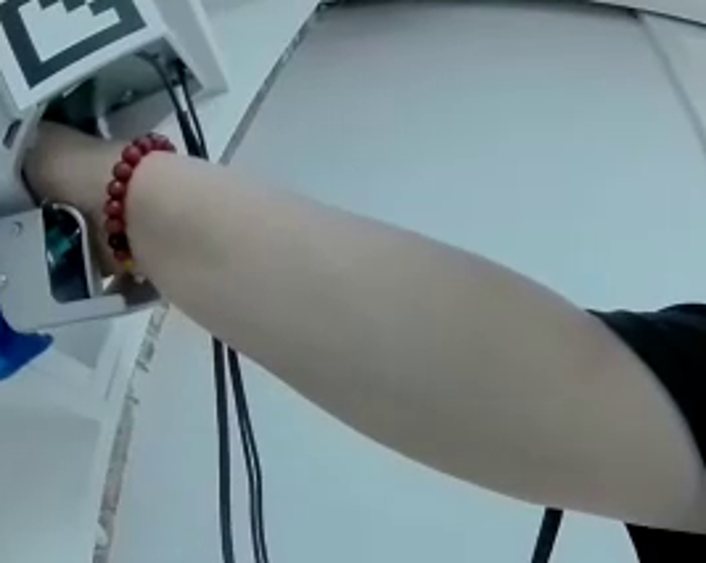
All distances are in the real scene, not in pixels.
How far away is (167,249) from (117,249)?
31 millimetres

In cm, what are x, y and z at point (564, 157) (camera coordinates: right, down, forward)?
(40.8, -27.0, 75.0)

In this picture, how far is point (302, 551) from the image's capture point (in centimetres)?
45.1

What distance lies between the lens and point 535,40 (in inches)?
41.60

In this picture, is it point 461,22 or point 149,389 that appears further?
point 461,22

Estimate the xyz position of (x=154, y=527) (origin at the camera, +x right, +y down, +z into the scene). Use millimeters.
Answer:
(-318, 345, 519)

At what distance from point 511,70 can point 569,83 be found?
0.150 meters

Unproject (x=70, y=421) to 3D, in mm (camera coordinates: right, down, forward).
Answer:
(-203, 85, 254)

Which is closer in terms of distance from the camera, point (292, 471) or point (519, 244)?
point (292, 471)

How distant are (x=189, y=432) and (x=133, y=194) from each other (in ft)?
1.717

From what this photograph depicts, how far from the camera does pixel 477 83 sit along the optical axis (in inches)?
37.54

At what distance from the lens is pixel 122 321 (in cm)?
28.1

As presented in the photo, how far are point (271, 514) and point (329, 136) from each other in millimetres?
771

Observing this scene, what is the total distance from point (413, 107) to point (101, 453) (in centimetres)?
90.9

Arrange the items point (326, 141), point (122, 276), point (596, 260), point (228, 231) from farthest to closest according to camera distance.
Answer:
1. point (326, 141)
2. point (596, 260)
3. point (122, 276)
4. point (228, 231)

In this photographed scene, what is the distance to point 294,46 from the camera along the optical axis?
48.56 inches

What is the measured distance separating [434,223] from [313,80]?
63.9cm

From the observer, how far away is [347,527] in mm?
454

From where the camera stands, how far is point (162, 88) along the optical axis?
211mm

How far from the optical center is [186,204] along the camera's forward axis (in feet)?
0.542

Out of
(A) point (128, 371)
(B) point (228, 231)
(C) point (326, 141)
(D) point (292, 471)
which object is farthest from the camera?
(C) point (326, 141)

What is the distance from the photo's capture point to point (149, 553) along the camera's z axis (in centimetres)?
49.9

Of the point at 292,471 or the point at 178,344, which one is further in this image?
the point at 178,344
